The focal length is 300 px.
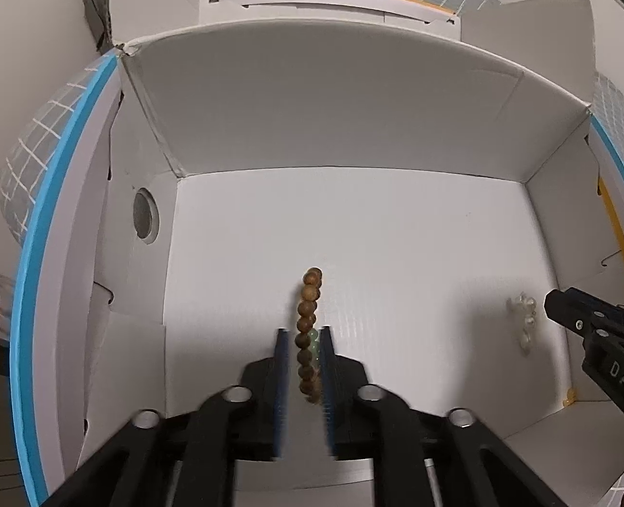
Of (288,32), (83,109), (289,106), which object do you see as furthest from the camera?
(289,106)

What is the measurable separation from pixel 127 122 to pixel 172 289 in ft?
0.353

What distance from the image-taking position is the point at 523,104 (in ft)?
0.497

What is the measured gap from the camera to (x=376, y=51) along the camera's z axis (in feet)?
0.420

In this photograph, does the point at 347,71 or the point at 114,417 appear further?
the point at 347,71

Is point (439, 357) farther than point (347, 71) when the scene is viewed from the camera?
Yes

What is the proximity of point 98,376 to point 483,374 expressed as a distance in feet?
0.739

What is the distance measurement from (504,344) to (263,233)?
193 millimetres

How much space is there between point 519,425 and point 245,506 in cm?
20.4

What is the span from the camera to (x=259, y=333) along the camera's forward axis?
0.170m

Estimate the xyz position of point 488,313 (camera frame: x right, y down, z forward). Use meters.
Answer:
(0.130, 0.042, 0.186)

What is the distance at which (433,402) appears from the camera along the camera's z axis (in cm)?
16.1

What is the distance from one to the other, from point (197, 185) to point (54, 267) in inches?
5.79

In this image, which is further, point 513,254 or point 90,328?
point 513,254

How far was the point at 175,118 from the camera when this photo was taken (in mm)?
154

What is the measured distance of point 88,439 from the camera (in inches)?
2.70

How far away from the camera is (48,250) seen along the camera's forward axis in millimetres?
67

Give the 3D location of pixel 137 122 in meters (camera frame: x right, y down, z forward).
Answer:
(-0.097, -0.075, 0.133)

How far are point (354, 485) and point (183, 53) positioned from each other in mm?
262

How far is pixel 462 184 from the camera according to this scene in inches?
8.98

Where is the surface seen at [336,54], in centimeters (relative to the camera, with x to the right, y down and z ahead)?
(1.4, -10.5, 13.0)

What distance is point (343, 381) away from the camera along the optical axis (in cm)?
7.3

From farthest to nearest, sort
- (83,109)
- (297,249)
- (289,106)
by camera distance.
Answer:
1. (297,249)
2. (289,106)
3. (83,109)
